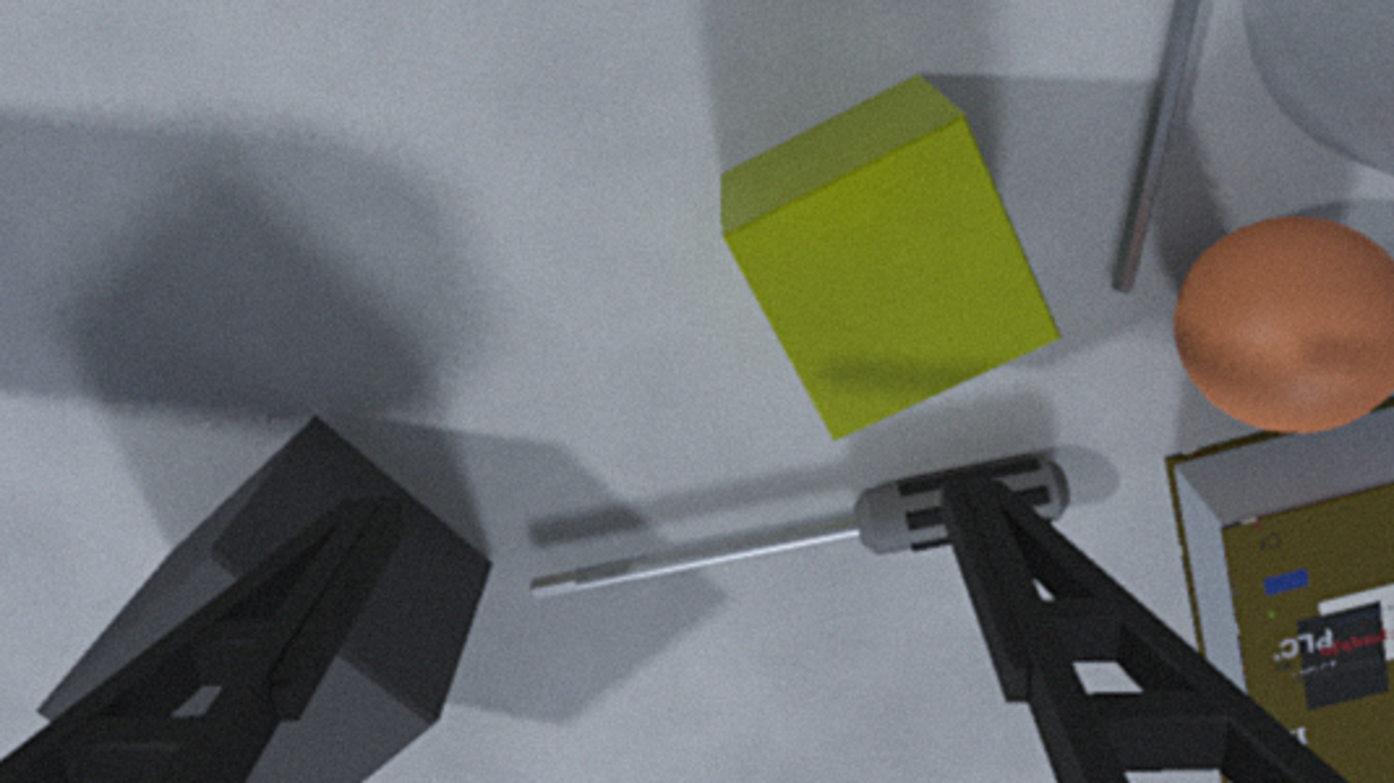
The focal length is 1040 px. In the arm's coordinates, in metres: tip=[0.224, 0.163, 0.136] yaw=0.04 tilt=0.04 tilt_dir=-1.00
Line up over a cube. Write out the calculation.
Cube: pixel (883, 257)
Spot straight below the gripper: (691, 254)
Gap right in the picture ~ 0.031 m
Gap up in the picture ~ 0.012 m
Picture right, in the arm's axes = (cos(yaw), sin(yaw)) = (cos(0.04), sin(0.04)) = (0.999, 0.040)
Picture up, in the arm's axes = (-sin(yaw), cos(yaw)) = (-0.040, 0.999)
Move = gap right * picture right + gap up * picture up = 0.031 * (0.999, 0.040) + 0.012 * (-0.040, 0.999) = (0.030, 0.013) m
New position = tip + move = (0.224, 0.163) + (0.030, 0.013) = (0.254, 0.176) m
Length of the move = sqrt(0.030**2 + 0.013**2) = 0.033 m
Lined up before moving (within 0.02 m)? 0.033 >= 0.02, so no
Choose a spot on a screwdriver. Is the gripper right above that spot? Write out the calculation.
Screwdriver: pixel (873, 520)
Spot straight below the gripper: (691, 254)
Gap right in the picture ~ 0.035 m
Gap up in the picture ~ -0.054 m
Picture right, in the arm's axes = (cos(yaw), sin(yaw)) = (cos(0.04), sin(0.04)) = (0.999, 0.040)
Picture up, in the arm's axes = (-sin(yaw), cos(yaw)) = (-0.040, 0.999)
Move = gap right * picture right + gap up * picture up = 0.035 * (0.999, 0.040) + (-0.054) * (-0.040, 0.999) = (0.037, -0.053) m
New position = tip + move = (0.224, 0.163) + (0.037, -0.053) = (0.261, 0.110) m
Length of the move = sqrt(0.037**2 + (-0.053)**2) = 0.065 m
Lined up (within 0.02 m)? 0.065 >= 0.02, so no
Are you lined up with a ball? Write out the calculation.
Ball: pixel (1296, 324)
Spot straight below the gripper: (691, 254)
Gap right in the picture ~ 0.102 m
Gap up in the picture ~ -0.004 m
Picture right, in the arm's axes = (cos(yaw), sin(yaw)) = (cos(0.04), sin(0.04)) = (0.999, 0.040)
Picture up, in the arm's axes = (-sin(yaw), cos(yaw)) = (-0.040, 0.999)
Move = gap right * picture right + gap up * picture up = 0.102 * (0.999, 0.040) + (-0.004) * (-0.040, 0.999) = (0.102, 0.000) m
New position = tip + move = (0.224, 0.163) + (0.102, 0.000) = (0.326, 0.163) m
Length of the move = sqrt(0.102**2 + 0.000**2) = 0.102 m
Lined up (within 0.02 m)? 0.102 >= 0.02, so no
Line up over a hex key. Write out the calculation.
Hex key: pixel (1176, 43)
Spot straight below the gripper: (691, 254)
Gap right in the picture ~ 0.090 m
Gap up in the picture ~ 0.038 m
Picture right, in the arm's axes = (cos(yaw), sin(yaw)) = (cos(0.04), sin(0.04)) = (0.999, 0.040)
Picture up, in the arm's axes = (-sin(yaw), cos(yaw)) = (-0.040, 0.999)
Move = gap right * picture right + gap up * picture up = 0.090 * (0.999, 0.040) + 0.038 * (-0.040, 0.999) = (0.088, 0.042) m
New position = tip + move = (0.224, 0.163) + (0.088, 0.042) = (0.312, 0.205) m
Length of the move = sqrt(0.088**2 + 0.042**2) = 0.098 m
Lined up before moving (within 0.02 m)? 0.098 >= 0.02, so no
